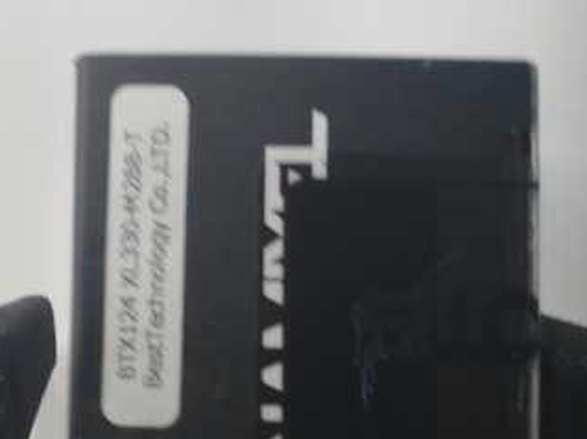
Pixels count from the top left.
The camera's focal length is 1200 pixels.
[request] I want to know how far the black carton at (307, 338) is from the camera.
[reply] Approx. 12.1 cm.
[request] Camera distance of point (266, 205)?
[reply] Approx. 12.8 cm.
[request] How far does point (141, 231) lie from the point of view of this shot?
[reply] Approx. 14.3 cm.
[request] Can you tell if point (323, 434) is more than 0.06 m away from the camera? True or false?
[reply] True.
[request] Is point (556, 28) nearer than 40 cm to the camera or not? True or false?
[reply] True.
